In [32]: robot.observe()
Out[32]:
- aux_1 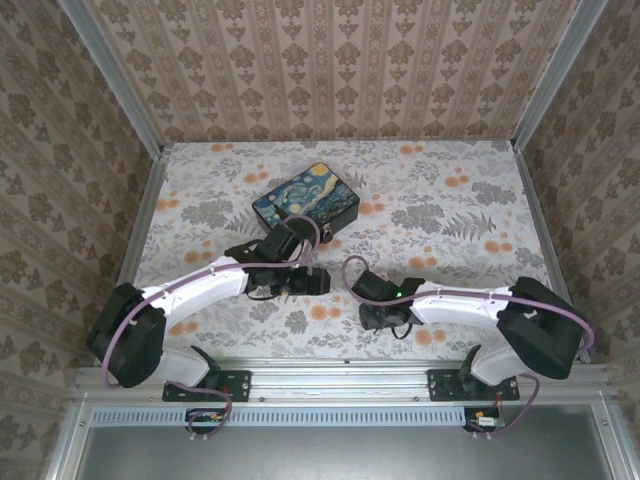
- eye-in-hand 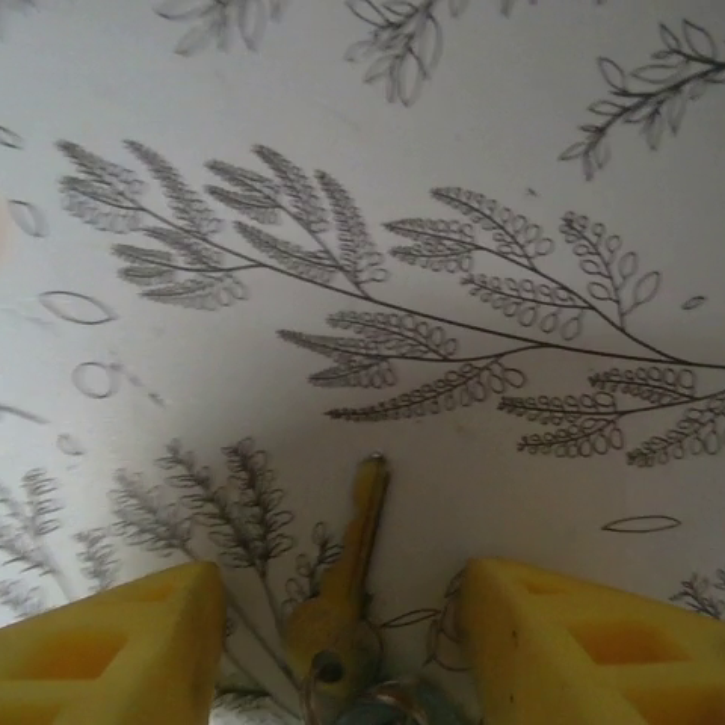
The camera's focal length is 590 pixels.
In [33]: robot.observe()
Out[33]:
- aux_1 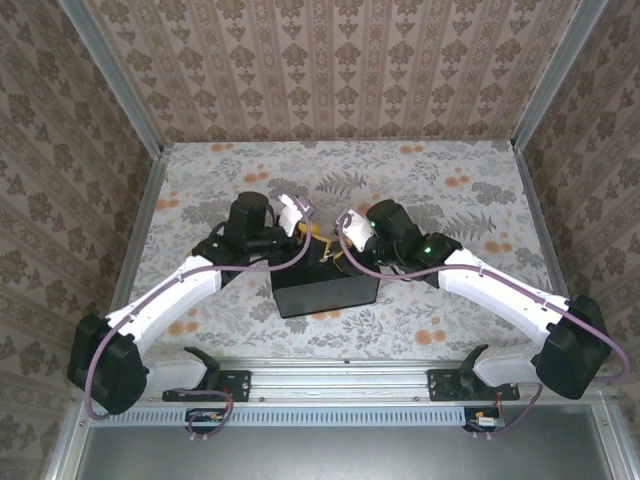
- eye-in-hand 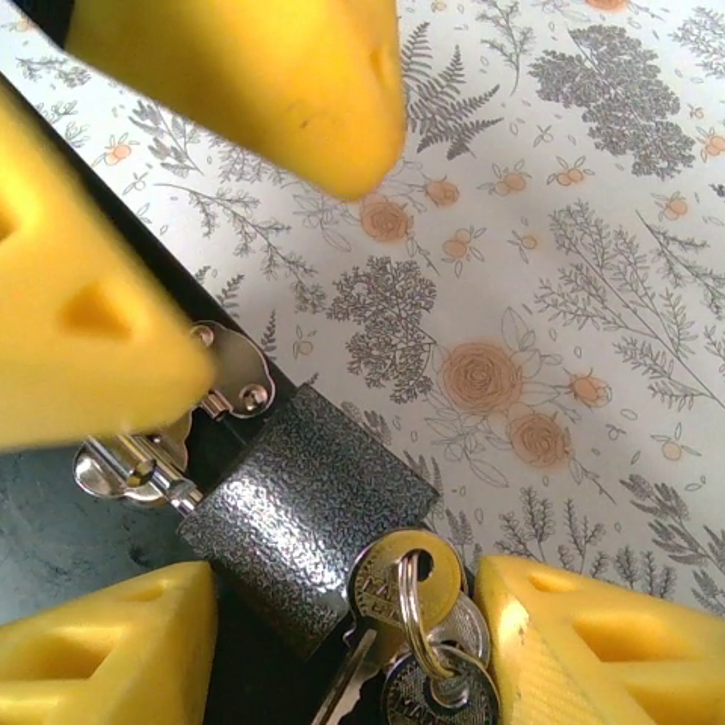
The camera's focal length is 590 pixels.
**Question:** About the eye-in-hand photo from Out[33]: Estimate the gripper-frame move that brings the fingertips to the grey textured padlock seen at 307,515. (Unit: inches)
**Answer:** left by 0.2, up by 0.5, forward by 0.1

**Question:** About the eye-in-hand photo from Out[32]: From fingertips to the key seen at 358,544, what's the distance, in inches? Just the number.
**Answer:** 0.3

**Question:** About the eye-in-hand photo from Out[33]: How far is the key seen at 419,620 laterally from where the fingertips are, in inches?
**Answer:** right by 0.4

